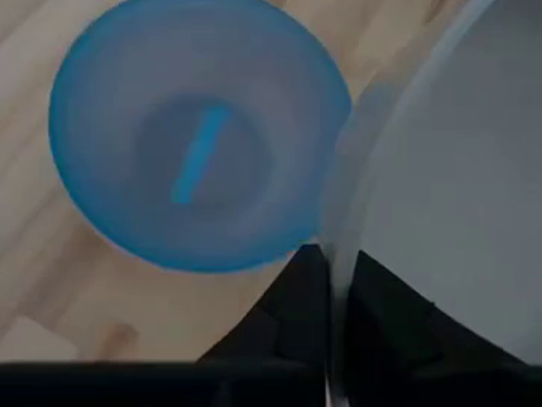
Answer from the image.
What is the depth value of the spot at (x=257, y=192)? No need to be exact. 33 cm
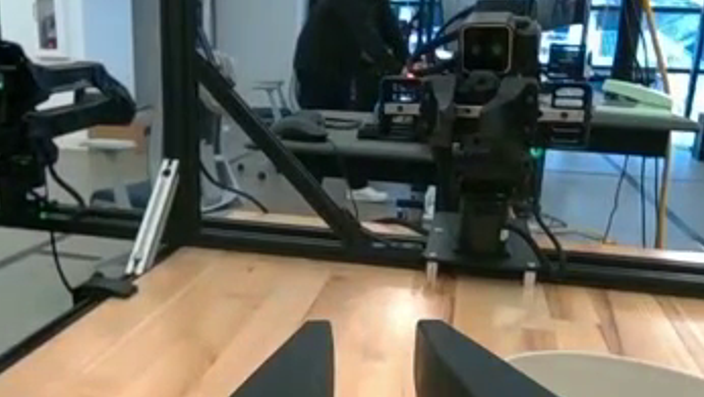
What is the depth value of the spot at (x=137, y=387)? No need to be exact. 47 cm
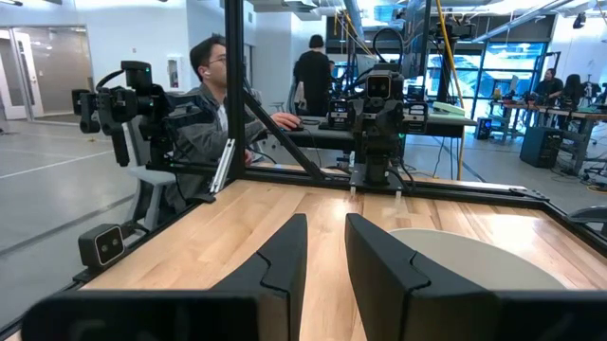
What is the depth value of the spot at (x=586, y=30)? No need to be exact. 442 cm
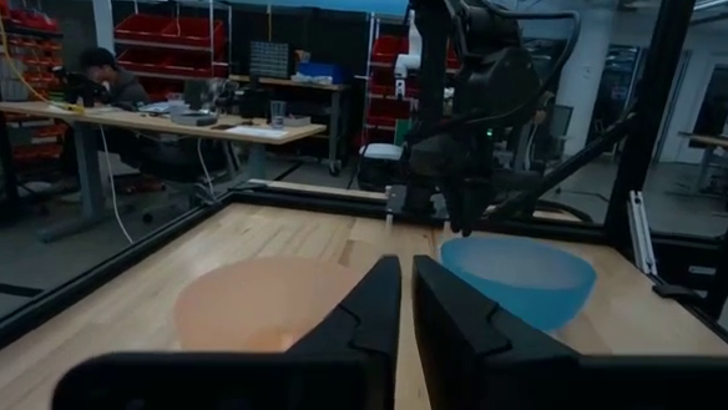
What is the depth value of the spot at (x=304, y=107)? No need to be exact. 487 cm
